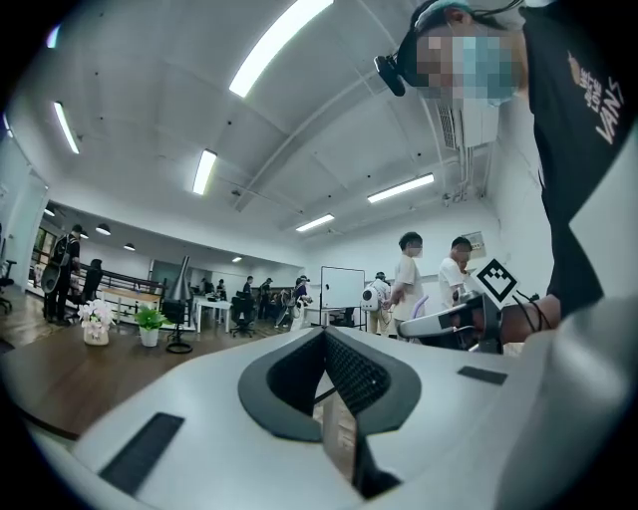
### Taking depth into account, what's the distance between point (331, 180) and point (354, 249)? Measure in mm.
It's about 2090 millimeters.

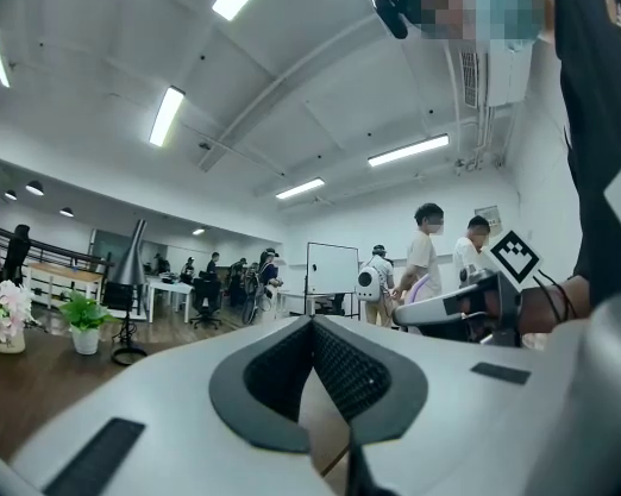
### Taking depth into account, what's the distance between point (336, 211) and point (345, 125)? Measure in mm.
It's about 2243 millimeters.

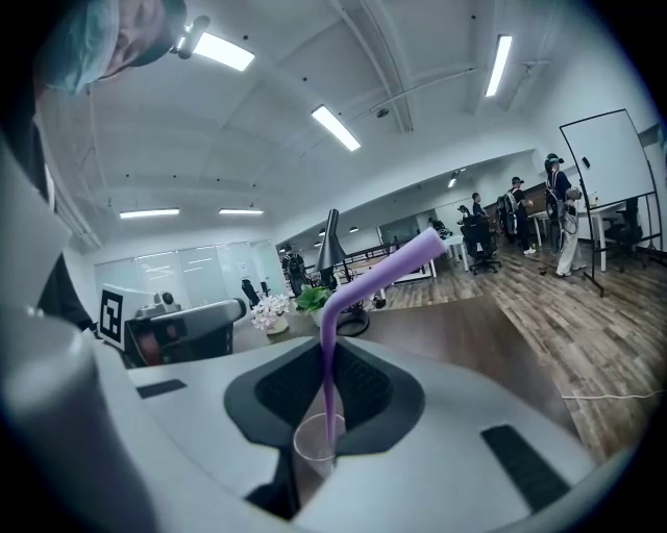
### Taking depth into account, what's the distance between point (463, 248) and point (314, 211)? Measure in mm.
It's about 3923 millimeters.

